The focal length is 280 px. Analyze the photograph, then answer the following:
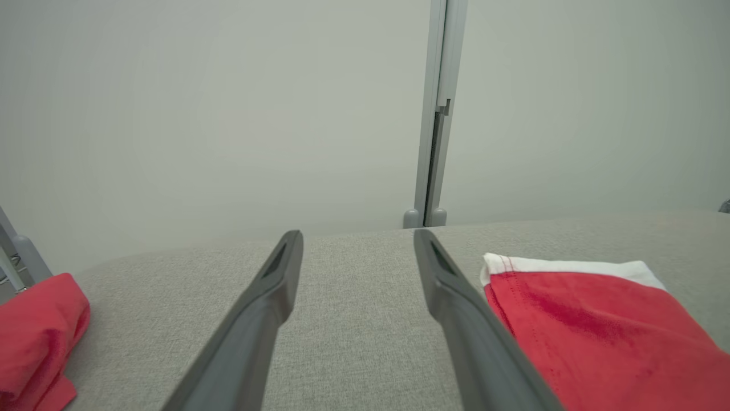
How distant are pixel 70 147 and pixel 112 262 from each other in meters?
0.404

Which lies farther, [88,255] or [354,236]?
[88,255]

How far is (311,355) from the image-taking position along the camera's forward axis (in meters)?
0.209

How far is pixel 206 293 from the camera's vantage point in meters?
0.278

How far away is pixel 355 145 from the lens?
635mm

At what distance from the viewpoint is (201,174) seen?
0.622 m

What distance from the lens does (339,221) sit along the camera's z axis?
72.0 cm

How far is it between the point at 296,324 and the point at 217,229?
552mm

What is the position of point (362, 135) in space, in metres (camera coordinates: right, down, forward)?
(-0.007, -0.184, 0.628)

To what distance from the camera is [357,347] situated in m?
0.215

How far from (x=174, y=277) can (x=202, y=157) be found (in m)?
0.384

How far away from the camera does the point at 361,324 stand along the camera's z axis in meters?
0.235

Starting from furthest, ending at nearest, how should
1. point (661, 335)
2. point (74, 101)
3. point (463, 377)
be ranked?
1. point (74, 101)
2. point (661, 335)
3. point (463, 377)

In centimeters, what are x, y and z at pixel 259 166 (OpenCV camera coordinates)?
(-23.9, -11.6, 62.9)

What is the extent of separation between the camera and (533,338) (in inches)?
6.43

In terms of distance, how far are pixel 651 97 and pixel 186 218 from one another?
1.169 meters

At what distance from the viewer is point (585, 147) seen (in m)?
0.697

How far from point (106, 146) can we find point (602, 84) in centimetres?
110.8

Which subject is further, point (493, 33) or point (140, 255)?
point (493, 33)

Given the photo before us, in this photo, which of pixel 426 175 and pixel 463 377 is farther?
pixel 426 175

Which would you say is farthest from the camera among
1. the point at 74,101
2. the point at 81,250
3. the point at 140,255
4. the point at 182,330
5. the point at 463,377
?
the point at 81,250

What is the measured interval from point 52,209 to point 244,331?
0.887 metres

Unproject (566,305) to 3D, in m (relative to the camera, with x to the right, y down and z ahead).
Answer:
(0.124, 0.054, 0.170)
